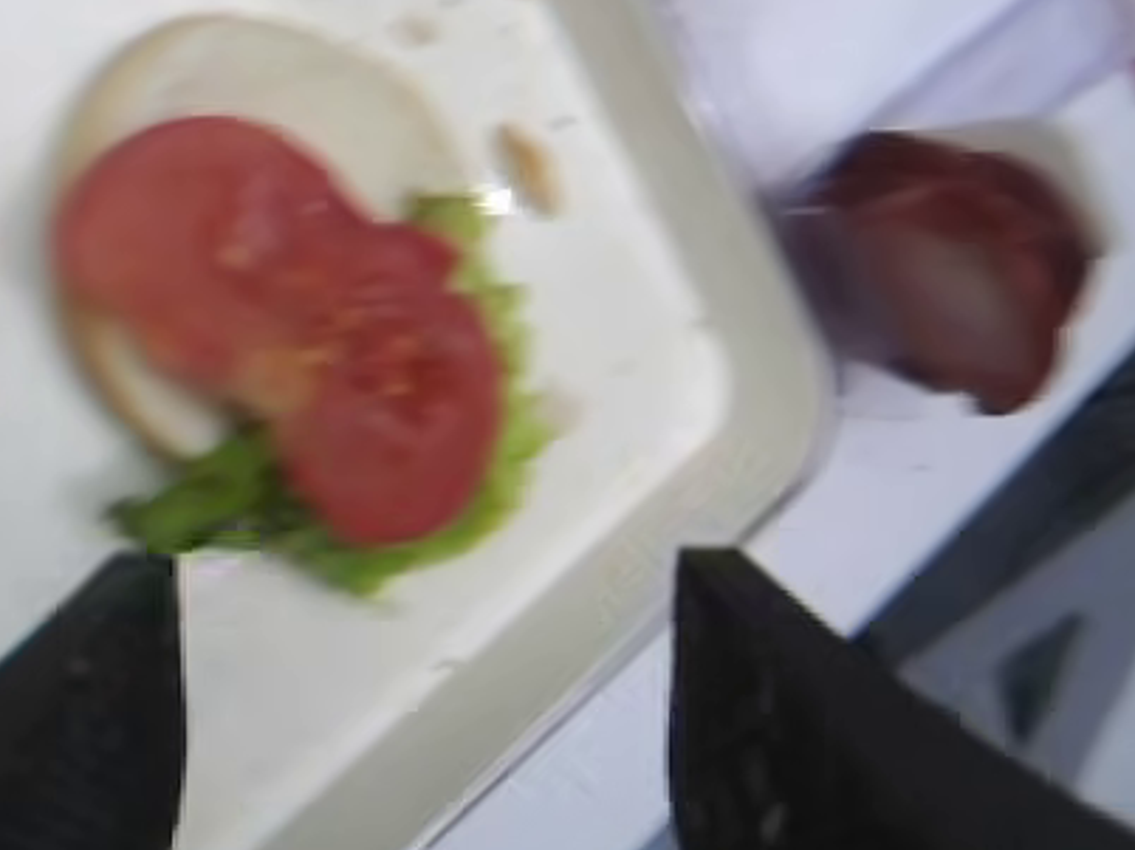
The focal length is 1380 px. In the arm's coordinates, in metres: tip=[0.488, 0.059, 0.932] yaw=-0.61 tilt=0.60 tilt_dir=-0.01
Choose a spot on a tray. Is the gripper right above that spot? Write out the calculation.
Tray: at (645, 139)
Where the gripper would land: (16, 450)
Offset right in the image ≈ 0.139 m
Offset up in the image ≈ 0.061 m
Image right, in the arm's axes = (cos(yaw), sin(yaw)) = (cos(-0.61), sin(-0.61)) = (0.820, -0.573)
Image up, in the arm's axes = (-sin(yaw), cos(yaw)) = (0.573, 0.820)
Move = offset right * image right + offset up * image up = 0.139 * (0.820, -0.573) + 0.061 * (0.573, 0.820) = (0.149, -0.030) m
New position = tip + move = (0.488, 0.059) + (0.149, -0.030) = (0.637, 0.029) m
Distance to move = sqrt(0.149^2 + (-0.030)^2) = 0.152 m
Lined up (within 0.02 m)? 0.152 >= 0.02, so no
